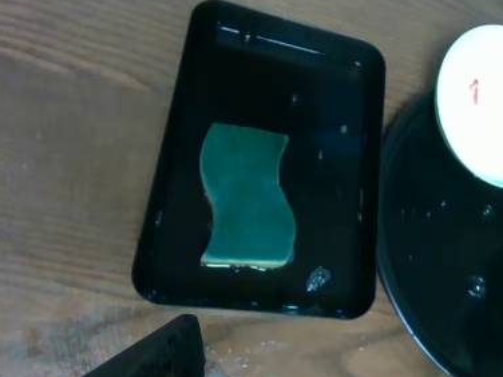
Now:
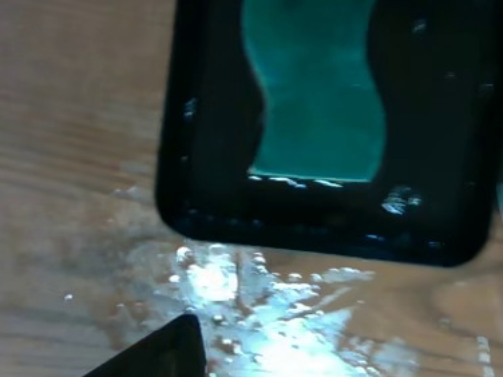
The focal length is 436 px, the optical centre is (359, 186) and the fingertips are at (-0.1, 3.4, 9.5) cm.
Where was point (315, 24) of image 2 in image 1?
[247, 163]
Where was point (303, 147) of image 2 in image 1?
[240, 240]
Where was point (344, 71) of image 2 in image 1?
[267, 191]
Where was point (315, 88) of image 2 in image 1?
[248, 202]
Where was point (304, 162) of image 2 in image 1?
[241, 250]
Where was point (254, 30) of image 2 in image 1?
[207, 166]
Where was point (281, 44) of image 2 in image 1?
[225, 175]
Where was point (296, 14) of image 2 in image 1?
[235, 157]
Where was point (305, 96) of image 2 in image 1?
[242, 207]
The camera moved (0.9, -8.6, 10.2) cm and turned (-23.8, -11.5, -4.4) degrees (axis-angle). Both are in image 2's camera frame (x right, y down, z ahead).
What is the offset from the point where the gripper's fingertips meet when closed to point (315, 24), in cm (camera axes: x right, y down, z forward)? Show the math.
Match in image 1: (247, 163)
Lens distortion: small
With the camera's turn undone = (247, 163) rotated by (23.8, 11.5, 4.4) degrees = (340, -37)
Parallax in y = -37 − 24 = -61 px
Pixels from centre = -37 − 186 = -223 px
Depth = (focal length × move down − pixels from centre × move ahead) ÷ parallax = (436 × (-8.6) − (-223) × 10.2) ÷ (-61) = (-3749.6 − (-2274.6)) ÷ (-61) = -1475 ÷ (-61) = 24.2 cm
Right of the camera = (x − centre x) × depth ÷ focal length = (315 − 359) × 24.2 ÷ 436 = -2.4 cm
Down from the camera = (y − centre y) × depth ÷ focal length = (24 − 186) × 24.2 ÷ 436 = -9.0 cm
Offset = (right, down, depth) − fingertips = (-2.4, -9.0, 24.2) − (-0.1, 3.4, 9.5) = (-2.3, -12.4, 14.7) cm
Would the fingertips close on that exact spot? no
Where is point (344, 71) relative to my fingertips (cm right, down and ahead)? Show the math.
Match in image 1: (267, 191)
Lens distortion: small
With the camera's turn undone = (267, 191) rotated by (23.8, 11.5, 4.4) degrees = (360, -3)
Parallax in y = -3 − 71 = -74 px
Pixels from centre = -3 − 186 = -189 px
Depth = (focal length × move down − pixels from centre × move ahead) ÷ parallax = (436 × (-8.6) − (-189) × 10.2) ÷ (-74) = (-3749.6 − (-1927.8)) ÷ (-74) = -1821.8 ÷ (-74) = 24.6 cm
Right of the camera = (x − centre x) × depth ÷ focal length = (344 − 359) × 24.6 ÷ 436 = -0.8 cm
Down from the camera = (y − centre y) × depth ÷ focal length = (71 − 186) × 24.6 ÷ 436 = -6.5 cm
Offset = (right, down, depth) − fingertips = (-0.8, -6.5, 24.6) − (-0.1, 3.4, 9.5) = (-0.7, -9.9, 15.1) cm
Would the fingertips close on that exact spot? no
